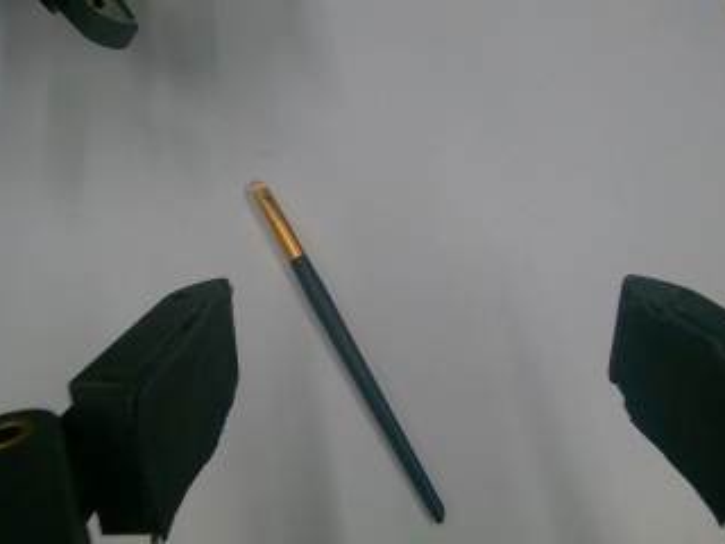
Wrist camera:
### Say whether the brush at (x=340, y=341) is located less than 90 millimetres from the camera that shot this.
no

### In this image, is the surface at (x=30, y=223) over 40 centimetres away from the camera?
no

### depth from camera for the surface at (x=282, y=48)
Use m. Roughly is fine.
0.26

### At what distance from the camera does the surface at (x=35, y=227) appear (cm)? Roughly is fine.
19

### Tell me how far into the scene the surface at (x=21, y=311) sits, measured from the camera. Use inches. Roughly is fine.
7

